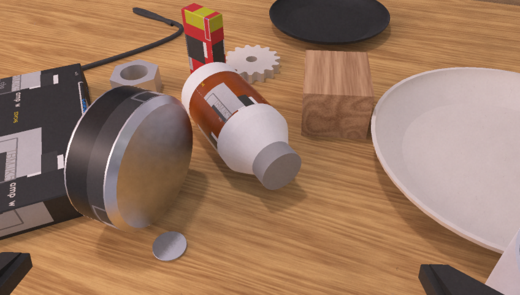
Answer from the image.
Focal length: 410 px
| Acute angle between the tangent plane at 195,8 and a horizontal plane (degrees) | 0 |
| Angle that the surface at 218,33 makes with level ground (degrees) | 90 |
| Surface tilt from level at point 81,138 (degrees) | 38 |
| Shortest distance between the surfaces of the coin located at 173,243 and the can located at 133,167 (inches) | 0.3 |
